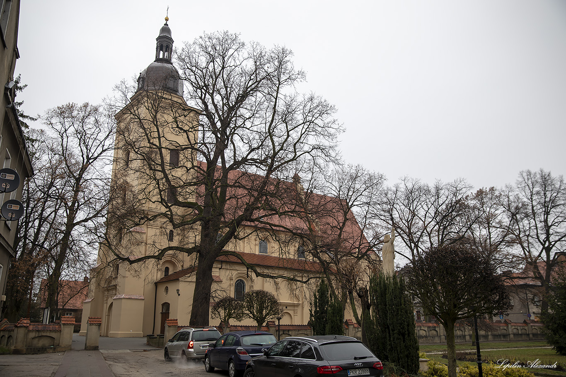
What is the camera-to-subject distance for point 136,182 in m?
35.1

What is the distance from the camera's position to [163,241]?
3450cm

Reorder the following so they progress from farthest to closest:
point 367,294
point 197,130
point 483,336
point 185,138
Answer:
point 483,336
point 185,138
point 197,130
point 367,294

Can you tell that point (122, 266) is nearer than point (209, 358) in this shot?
No

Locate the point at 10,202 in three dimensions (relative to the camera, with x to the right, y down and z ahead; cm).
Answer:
(-860, 43, 1248)

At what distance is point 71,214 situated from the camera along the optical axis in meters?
23.5

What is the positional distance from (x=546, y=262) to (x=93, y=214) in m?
38.4

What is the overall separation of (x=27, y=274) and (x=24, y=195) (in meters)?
4.90

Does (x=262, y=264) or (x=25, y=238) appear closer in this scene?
(x=25, y=238)

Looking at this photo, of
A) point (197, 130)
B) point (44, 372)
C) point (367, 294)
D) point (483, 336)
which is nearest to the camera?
point (44, 372)

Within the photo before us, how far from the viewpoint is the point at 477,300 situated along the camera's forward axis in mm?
10844

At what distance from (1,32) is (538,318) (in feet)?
101

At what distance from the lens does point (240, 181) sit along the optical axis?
20219 millimetres

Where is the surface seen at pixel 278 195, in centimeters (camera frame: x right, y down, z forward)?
(-23, 34, 1888)

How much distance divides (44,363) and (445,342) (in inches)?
1291

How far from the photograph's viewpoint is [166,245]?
3431cm

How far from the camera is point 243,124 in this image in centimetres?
2044

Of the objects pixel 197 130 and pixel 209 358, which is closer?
pixel 209 358

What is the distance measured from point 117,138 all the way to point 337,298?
1615 centimetres

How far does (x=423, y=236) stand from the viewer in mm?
31719

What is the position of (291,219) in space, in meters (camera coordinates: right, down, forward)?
(0.51, 1.76, 22.66)

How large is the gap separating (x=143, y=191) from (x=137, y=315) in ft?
53.7

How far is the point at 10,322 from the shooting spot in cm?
2289
